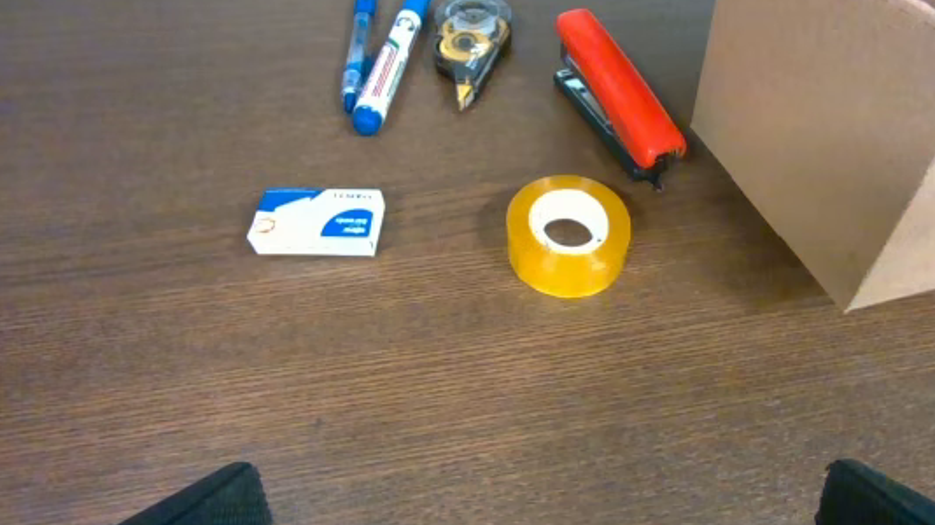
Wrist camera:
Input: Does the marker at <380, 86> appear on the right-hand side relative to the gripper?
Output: No
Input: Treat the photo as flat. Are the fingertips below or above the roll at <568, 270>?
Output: Below
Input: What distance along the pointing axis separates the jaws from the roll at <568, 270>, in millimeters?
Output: 144 millimeters
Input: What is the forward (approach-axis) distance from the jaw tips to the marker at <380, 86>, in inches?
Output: 9.6 inches
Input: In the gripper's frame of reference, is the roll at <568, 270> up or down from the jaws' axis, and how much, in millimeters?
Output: 24 millimeters down
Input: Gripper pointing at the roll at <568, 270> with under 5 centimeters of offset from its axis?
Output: Yes
